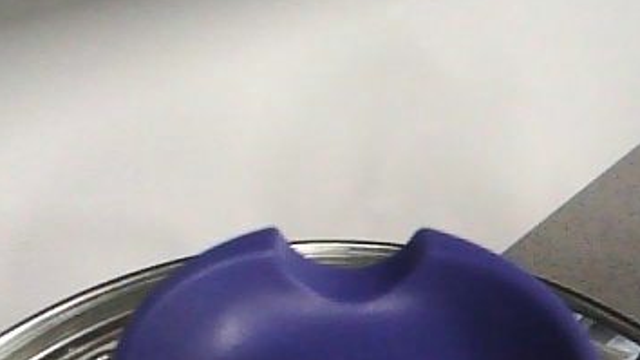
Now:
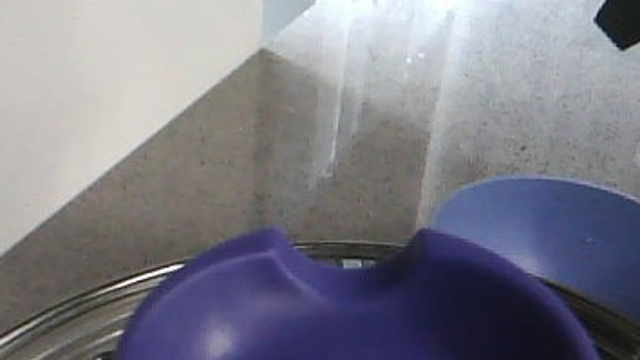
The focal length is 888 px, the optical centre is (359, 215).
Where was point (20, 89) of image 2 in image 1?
[509, 143]
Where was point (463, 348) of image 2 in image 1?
moved
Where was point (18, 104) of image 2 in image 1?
[506, 154]
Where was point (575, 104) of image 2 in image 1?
out of view
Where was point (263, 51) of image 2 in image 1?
out of view
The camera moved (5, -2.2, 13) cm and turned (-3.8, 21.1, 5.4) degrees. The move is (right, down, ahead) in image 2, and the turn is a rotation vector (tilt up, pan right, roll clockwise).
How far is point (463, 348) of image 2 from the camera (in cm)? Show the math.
Match in image 1: it moved, so can't triangulate
Estimated depth ≈ 10.8 cm
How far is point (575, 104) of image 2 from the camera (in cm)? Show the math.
Match in image 1: out of view, so can't triangulate
Estimated depth ≈ 77.6 cm
